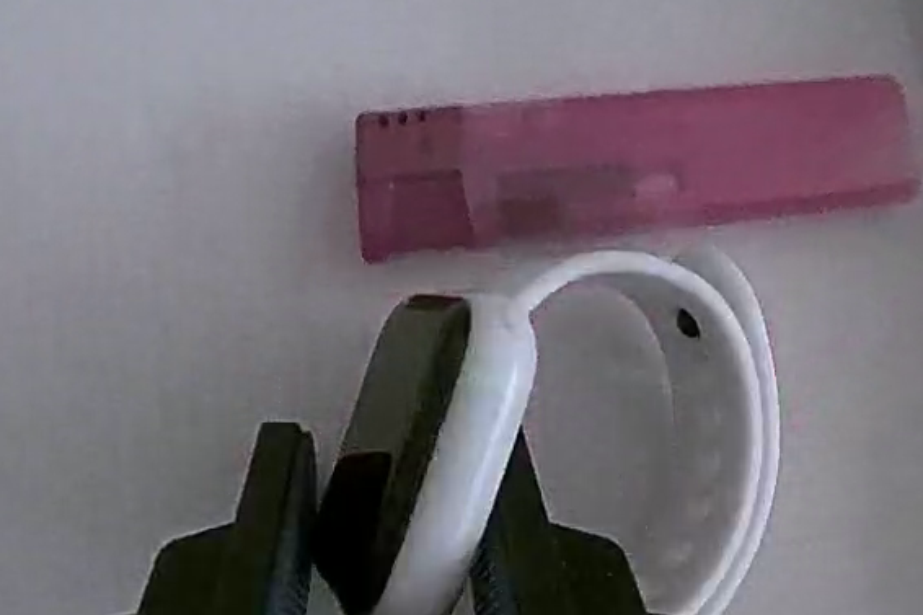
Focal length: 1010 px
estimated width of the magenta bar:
2 centimeters
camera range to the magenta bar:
13 centimeters
